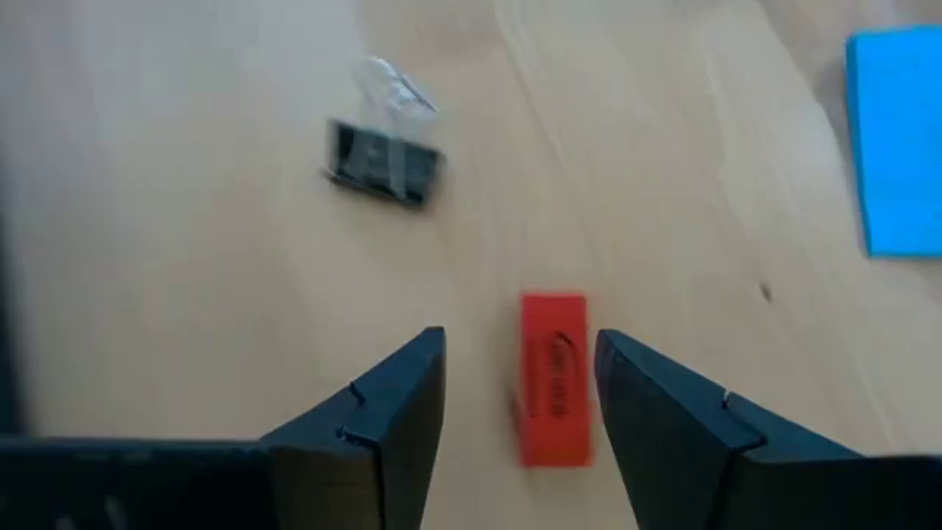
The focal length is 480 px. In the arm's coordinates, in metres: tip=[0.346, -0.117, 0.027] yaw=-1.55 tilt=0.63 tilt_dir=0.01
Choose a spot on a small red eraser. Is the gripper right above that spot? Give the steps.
Small red eraser: at (555, 379)
Where the gripper would land: (509, 366)
Offset right in the image ≈ 0.012 m
Offset up in the image ≈ -0.004 m
Image right, in the arm's axes = (cos(yaw), sin(yaw)) = (cos(-1.55), sin(-1.55)) = (0.021, -1.000)
Image up, in the arm's axes = (-sin(yaw), cos(yaw)) = (1.000, 0.021)
Move = offset right * image right + offset up * image up = 0.012 * (0.021, -1.000) + (-0.004) * (1.000, 0.021) = (-0.004, -0.012) m
New position = tip + move = (0.346, -0.117) + (-0.004, -0.012) = (0.342, -0.129) m
Length of the move = sqrt((-0.004)^2 + (-0.012)^2) = 0.013 m
Lined up (within 0.02 m)? 0.013 < 0.02, so yes
